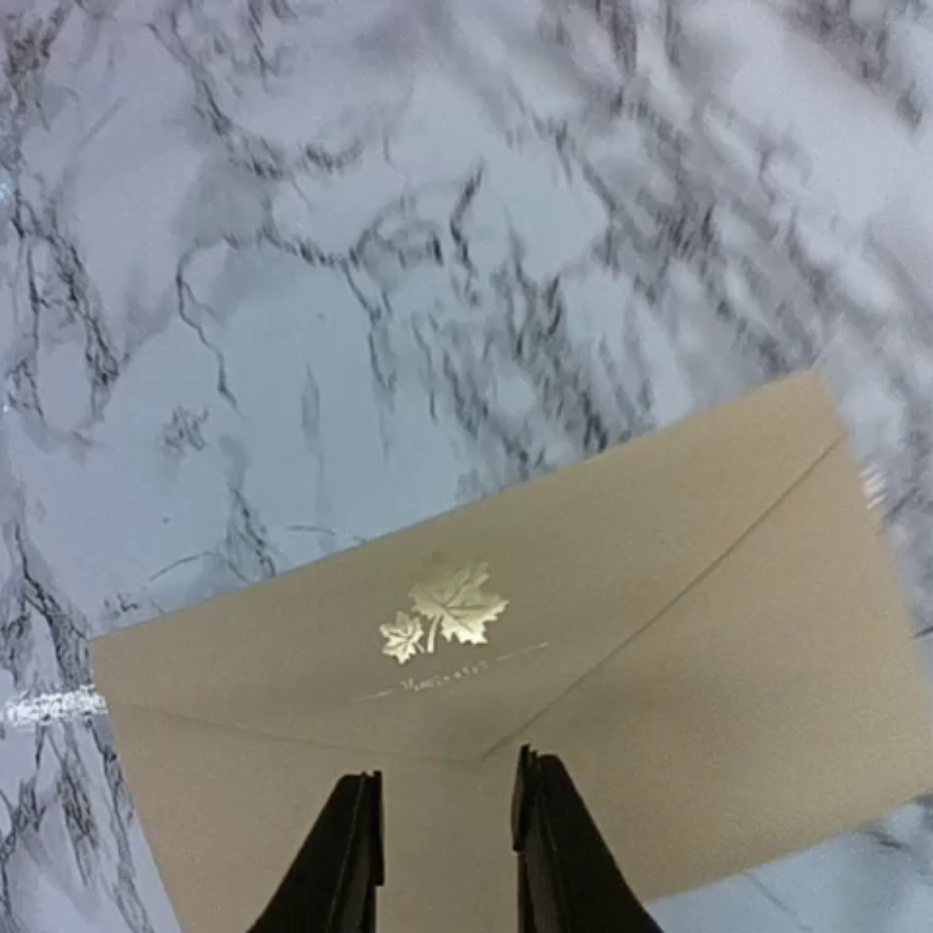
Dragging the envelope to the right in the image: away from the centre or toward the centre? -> away from the centre
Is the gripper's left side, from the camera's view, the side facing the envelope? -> no
